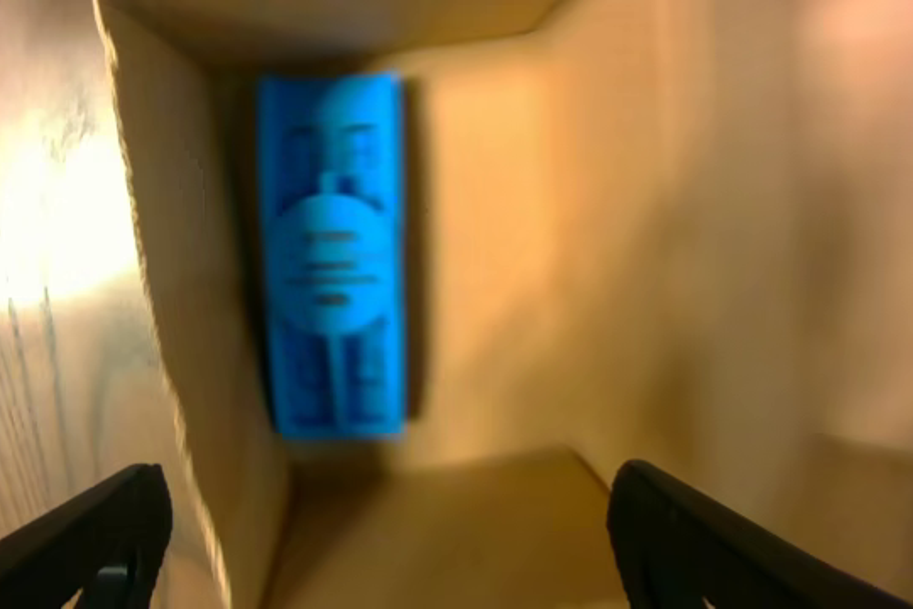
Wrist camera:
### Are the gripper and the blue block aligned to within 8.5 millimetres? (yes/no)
No.

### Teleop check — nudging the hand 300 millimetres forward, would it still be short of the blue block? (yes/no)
No.

